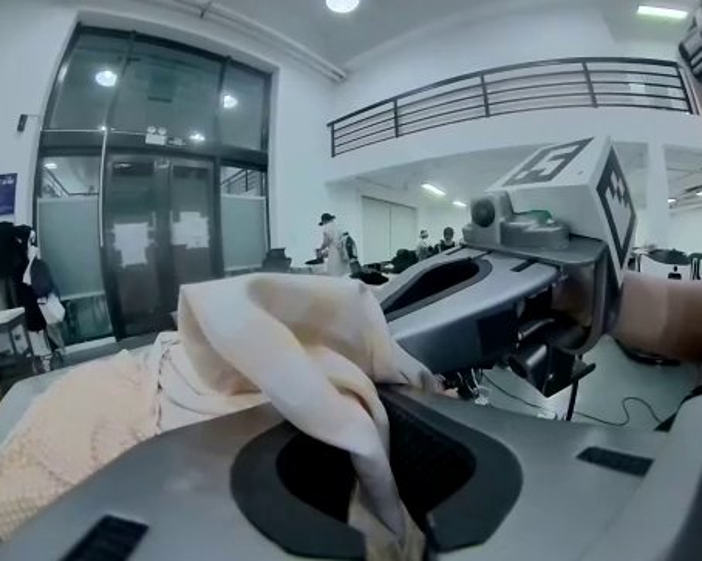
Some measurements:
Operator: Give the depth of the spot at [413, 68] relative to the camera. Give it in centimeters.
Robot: 311.1 cm.
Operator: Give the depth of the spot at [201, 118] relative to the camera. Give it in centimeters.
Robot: 292.7 cm.
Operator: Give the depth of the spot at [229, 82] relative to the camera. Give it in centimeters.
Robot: 309.3 cm.
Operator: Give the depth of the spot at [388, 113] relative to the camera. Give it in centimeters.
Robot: 358.1 cm.
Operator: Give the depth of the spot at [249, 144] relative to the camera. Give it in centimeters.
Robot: 366.5 cm.
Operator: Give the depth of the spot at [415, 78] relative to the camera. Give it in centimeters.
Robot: 313.1 cm.
